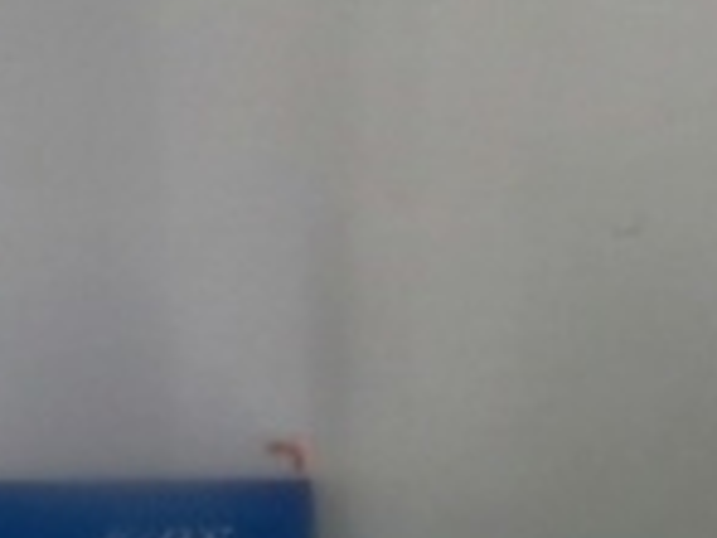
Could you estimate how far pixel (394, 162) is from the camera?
approx. 25.1 cm

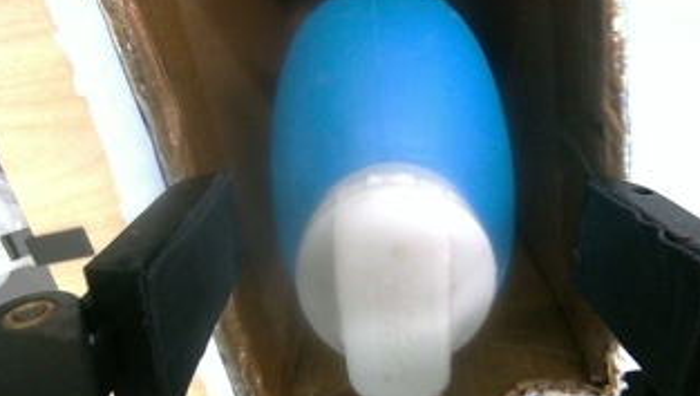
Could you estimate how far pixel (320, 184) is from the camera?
approx. 9.2 cm

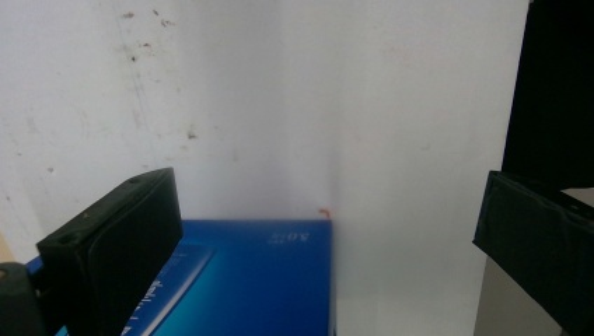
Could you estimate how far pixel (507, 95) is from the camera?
approx. 22.5 cm

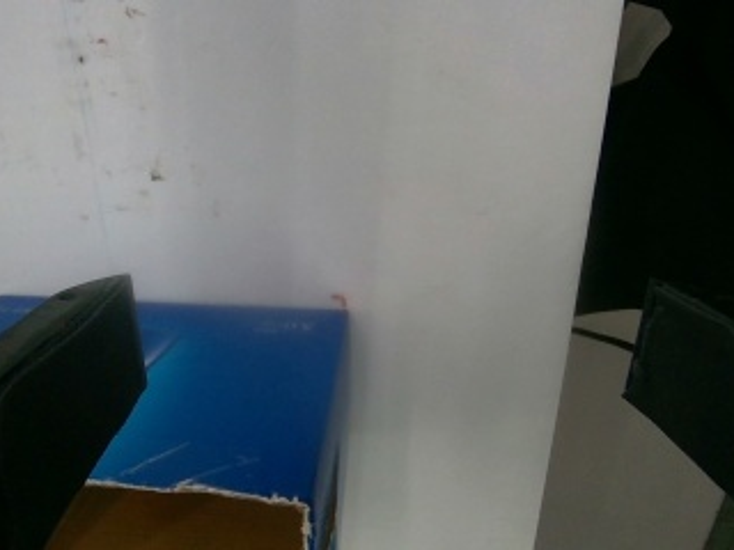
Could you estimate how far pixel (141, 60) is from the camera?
approx. 27.4 cm

